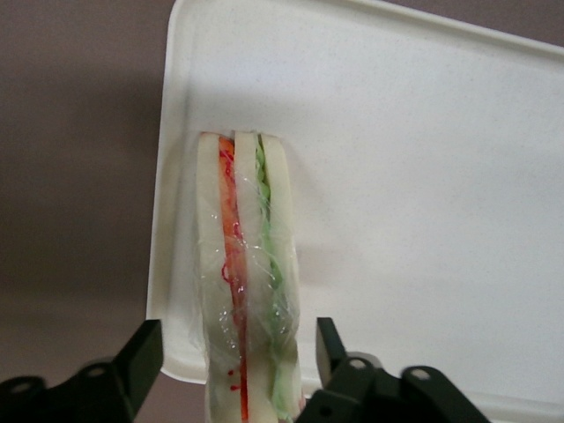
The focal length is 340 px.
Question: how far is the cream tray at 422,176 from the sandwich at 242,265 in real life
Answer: My estimate is 13.1 centimetres.

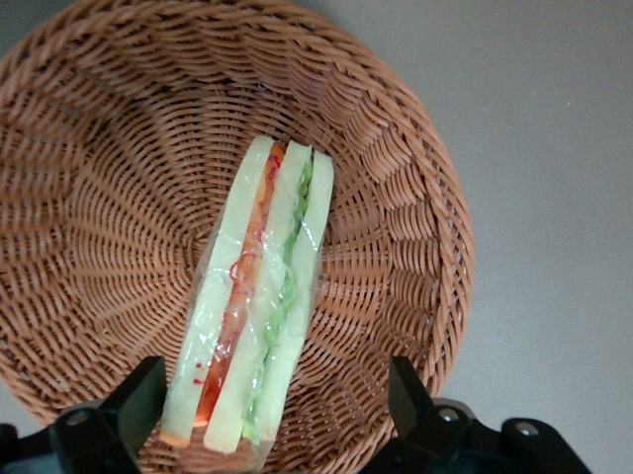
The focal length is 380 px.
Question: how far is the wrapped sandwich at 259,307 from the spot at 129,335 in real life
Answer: My estimate is 16.1 centimetres.

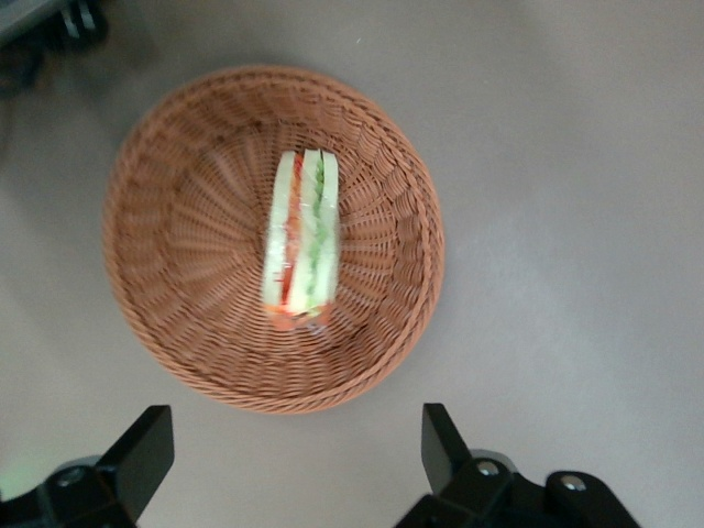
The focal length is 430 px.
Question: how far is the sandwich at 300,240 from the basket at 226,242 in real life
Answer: My estimate is 12.9 centimetres.

